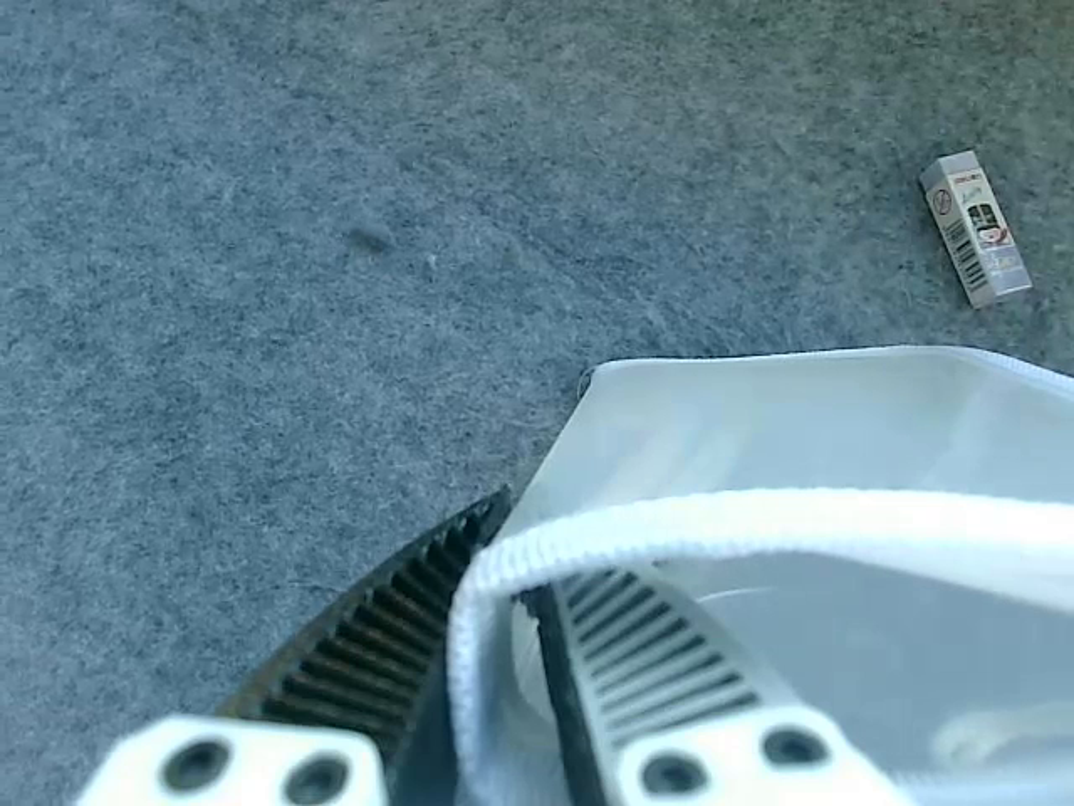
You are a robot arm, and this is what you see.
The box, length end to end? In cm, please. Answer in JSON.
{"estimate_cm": 5.8}
